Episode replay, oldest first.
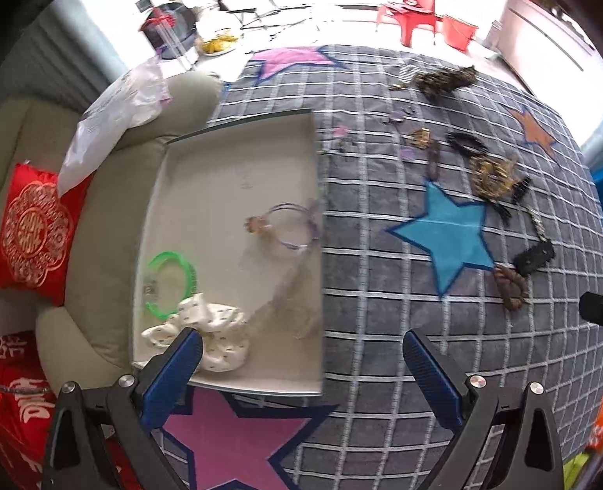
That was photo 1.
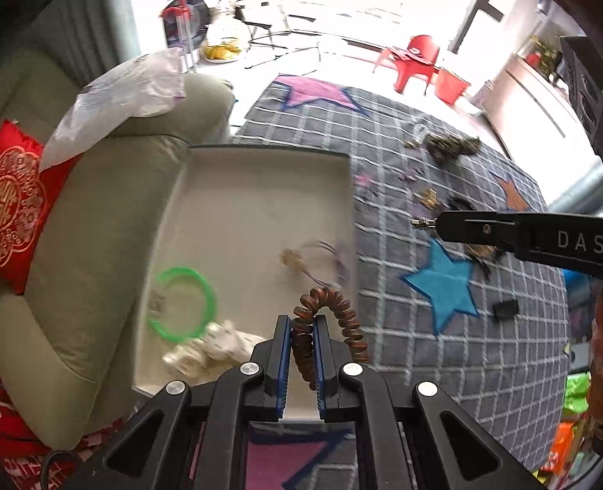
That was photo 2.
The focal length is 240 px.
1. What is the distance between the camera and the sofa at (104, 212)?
35.5 cm
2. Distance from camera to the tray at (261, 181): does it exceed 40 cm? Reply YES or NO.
NO
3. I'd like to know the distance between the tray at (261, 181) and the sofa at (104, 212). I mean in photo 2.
34.1 cm
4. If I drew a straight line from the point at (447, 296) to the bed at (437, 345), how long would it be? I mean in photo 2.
6.5 cm
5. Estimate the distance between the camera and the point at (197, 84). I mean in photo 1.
46.9 cm
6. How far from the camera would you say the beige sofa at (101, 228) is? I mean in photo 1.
42.5 cm
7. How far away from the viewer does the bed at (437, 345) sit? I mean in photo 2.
23.5 cm
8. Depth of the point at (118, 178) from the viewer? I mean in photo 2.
38.5 cm
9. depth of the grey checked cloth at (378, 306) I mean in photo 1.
21.0 cm
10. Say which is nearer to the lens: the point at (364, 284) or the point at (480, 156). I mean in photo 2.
the point at (364, 284)
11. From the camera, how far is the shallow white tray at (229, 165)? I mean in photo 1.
28.1 cm
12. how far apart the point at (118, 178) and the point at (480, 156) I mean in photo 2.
78.6 cm
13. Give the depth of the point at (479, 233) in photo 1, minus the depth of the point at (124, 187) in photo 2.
-16.5 cm
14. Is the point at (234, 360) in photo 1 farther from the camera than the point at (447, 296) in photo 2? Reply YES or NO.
NO
